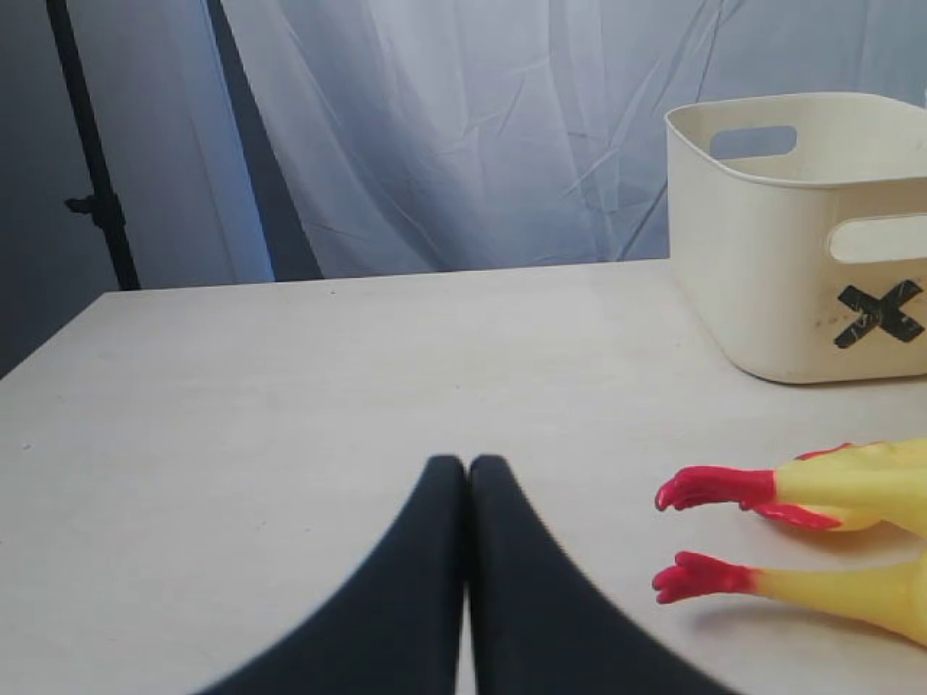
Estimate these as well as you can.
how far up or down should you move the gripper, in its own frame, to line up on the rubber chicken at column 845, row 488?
134 millimeters down
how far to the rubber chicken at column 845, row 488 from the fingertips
309 millimeters
